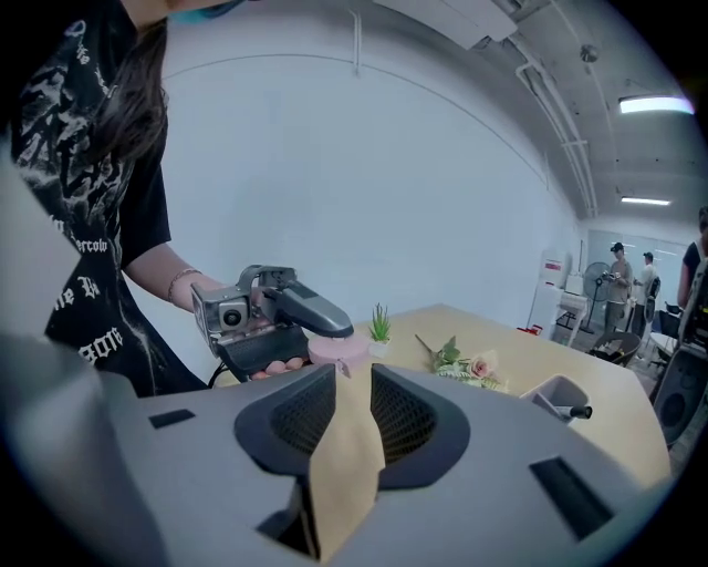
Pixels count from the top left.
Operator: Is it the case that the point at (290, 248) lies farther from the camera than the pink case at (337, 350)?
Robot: yep
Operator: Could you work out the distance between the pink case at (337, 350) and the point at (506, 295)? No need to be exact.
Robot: Around 172 cm.
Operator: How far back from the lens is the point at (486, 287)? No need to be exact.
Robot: It's roughly 105 cm from the lens.
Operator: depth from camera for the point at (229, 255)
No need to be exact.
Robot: 60 cm or so.
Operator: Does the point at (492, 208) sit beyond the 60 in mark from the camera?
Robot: nope
